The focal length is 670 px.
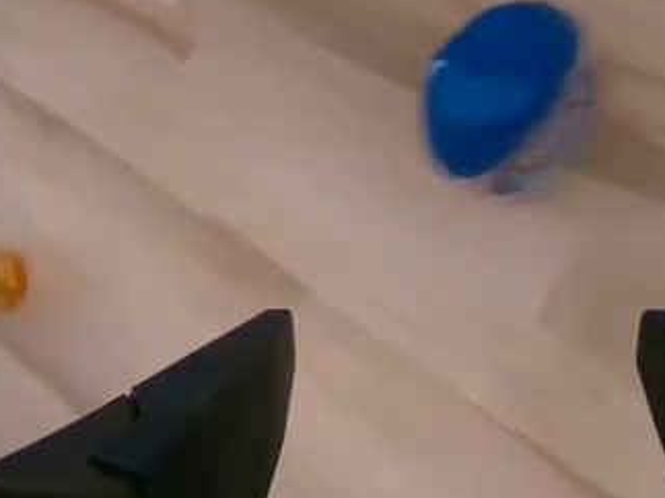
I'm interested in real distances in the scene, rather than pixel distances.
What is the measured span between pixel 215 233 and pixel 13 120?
181 mm

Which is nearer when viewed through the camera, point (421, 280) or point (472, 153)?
point (472, 153)

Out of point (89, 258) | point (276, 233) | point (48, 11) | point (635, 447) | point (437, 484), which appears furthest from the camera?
point (48, 11)

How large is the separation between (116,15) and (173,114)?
83 mm

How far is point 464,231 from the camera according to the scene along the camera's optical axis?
306 millimetres

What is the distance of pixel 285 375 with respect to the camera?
0.338 ft

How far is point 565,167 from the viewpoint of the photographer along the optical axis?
11.26 inches

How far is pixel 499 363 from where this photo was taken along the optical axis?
0.965 feet

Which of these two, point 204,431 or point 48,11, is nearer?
point 204,431

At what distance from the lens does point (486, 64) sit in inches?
8.39

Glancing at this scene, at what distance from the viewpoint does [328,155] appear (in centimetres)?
34.3

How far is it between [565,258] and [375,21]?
0.503ft

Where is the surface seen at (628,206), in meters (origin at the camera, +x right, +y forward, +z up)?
(0.127, 0.272, 0.018)

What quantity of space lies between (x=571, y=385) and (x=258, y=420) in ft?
0.731

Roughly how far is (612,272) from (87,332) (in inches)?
11.65

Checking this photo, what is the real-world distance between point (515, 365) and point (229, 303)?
0.509ft

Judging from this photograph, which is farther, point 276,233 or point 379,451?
point 276,233

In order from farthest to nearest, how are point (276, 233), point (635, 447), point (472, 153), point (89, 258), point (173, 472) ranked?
1. point (89, 258)
2. point (276, 233)
3. point (635, 447)
4. point (472, 153)
5. point (173, 472)

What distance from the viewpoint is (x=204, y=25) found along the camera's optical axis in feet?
1.267

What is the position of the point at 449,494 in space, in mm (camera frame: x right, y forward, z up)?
(53, 301, -111)

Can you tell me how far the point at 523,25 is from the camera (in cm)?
20.8

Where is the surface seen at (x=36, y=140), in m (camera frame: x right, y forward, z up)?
(-0.186, 0.443, 0.069)

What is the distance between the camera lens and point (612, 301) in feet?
0.897
